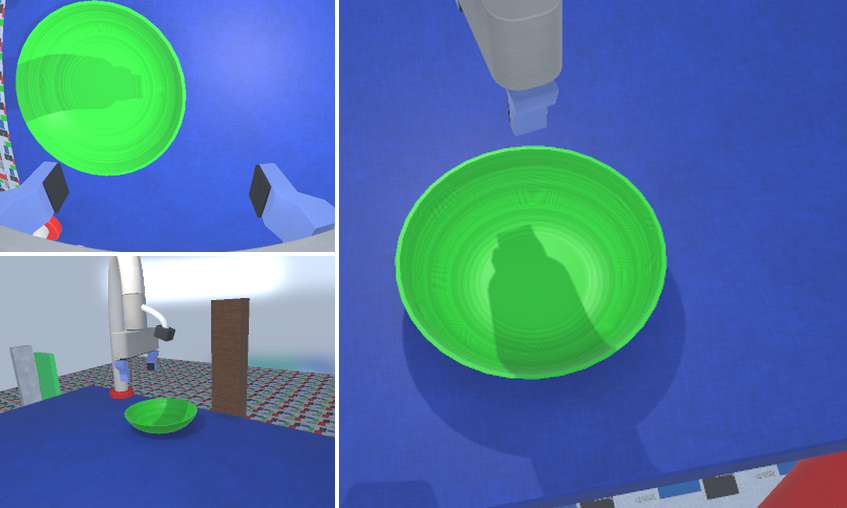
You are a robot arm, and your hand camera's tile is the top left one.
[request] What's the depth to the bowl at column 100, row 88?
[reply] Its depth is about 0.245 m.
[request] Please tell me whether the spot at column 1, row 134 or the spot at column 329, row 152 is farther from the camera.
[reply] The spot at column 1, row 134 is further.
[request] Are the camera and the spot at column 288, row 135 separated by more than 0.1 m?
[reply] yes
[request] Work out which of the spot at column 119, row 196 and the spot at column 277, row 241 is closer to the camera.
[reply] Pretty sure it's the spot at column 119, row 196.
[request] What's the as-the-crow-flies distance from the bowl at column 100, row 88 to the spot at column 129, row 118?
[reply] ~0.050 m
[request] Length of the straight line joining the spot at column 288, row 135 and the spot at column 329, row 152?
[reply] Approximately 0.102 m.
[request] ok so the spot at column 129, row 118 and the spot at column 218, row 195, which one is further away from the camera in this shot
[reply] I think the spot at column 218, row 195.
